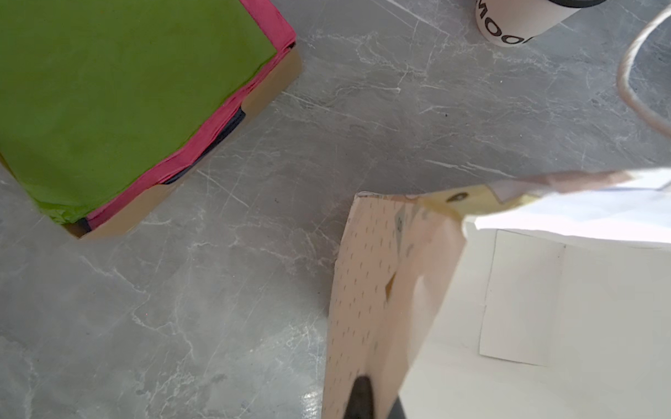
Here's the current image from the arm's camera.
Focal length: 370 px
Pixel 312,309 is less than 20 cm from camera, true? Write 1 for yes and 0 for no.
0
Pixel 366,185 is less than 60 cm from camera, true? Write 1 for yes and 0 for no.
1
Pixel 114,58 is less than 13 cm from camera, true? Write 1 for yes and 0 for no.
0
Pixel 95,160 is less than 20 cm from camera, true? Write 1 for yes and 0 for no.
0
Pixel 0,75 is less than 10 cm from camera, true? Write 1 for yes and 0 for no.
0
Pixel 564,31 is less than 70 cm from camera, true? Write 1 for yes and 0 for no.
1
